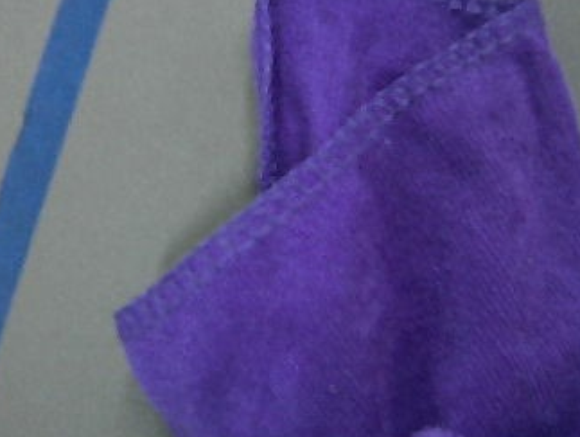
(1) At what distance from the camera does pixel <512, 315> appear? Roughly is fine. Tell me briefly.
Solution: From the lens, pixel <512, 315> is about 0.17 m away.
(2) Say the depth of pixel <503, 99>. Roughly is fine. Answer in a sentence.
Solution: The estimated depth of pixel <503, 99> from the camera is 0.17 m.
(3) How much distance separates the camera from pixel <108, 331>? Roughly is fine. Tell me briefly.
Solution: The picture puts pixel <108, 331> at a depth of 0.18 m.
